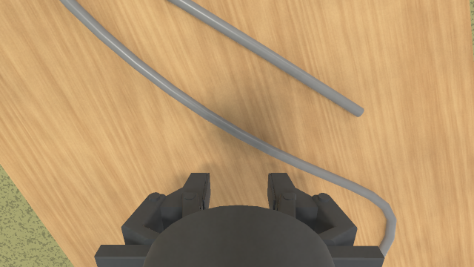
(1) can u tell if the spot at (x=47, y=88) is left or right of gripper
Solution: I'd say left.
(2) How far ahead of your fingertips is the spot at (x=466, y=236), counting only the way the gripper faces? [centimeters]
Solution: Roughly 4.0 centimeters ahead of the tips.
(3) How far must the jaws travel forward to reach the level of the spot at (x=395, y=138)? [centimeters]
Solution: 4.5 centimeters along the approach axis.
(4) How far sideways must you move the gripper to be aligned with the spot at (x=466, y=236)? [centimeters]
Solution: Something like 17.5 centimeters to the right.
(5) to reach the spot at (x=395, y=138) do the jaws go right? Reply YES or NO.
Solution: YES
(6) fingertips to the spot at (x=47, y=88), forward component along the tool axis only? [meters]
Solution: I'd say 0.037 meters.
